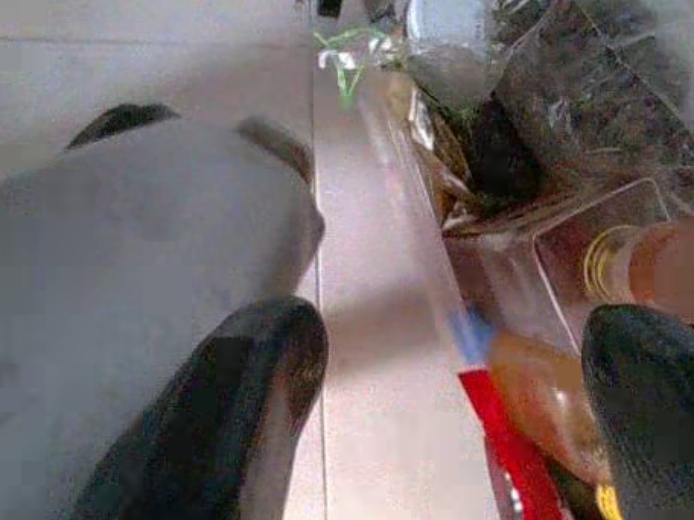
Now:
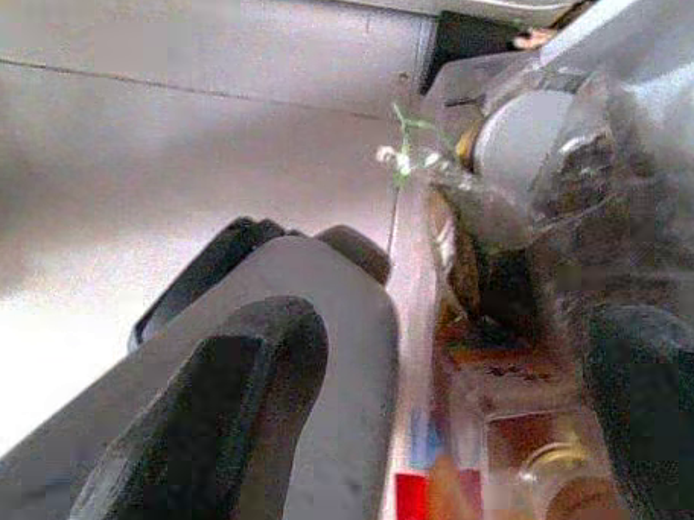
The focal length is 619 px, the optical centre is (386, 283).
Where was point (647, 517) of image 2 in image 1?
on the gripper
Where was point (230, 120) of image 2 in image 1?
[128, 68]
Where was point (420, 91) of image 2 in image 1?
[319, 13]
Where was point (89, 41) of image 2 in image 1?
out of view
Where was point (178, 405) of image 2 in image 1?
on the gripper
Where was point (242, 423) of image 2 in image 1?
on the gripper
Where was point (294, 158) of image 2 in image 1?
[202, 99]
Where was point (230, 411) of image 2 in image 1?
on the gripper
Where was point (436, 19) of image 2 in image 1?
out of view
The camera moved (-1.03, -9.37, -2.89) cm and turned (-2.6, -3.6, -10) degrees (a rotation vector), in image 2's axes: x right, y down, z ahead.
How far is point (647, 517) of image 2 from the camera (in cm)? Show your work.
In image 1: it moves with the camera, so can't triangulate
Estimated depth ≈ 7.5 cm
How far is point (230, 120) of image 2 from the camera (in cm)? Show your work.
In image 1: (128, 68)
Lens distortion: small
With the camera's turn undone = (128, 68) rotated by (2.6, 3.6, 10) degrees = (211, 3)
Disparity in y = 3 - 120 = -117 px
Pixels from centre = 3 - 283 = -280 px
Depth = (focal length × move down - pixels from centre × move ahead) / disparity = (619 × (-9.37) - (-280) × (-2.89)) / (-117) = (-5800.03 - 809.2) / (-117) = -6609.23 / (-117) = 56.5 cm
